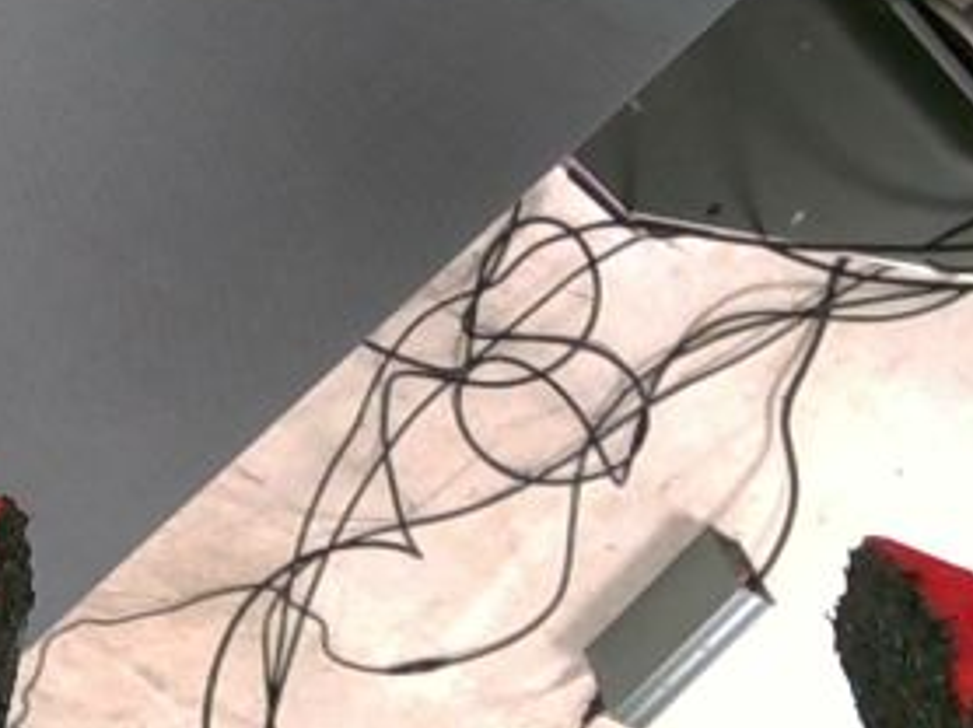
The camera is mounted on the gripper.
- estimated depth of the small grey box: 1.42 metres
- gripper opening for the small grey box: 0.09 metres
- the small grey box long side: 0.22 metres
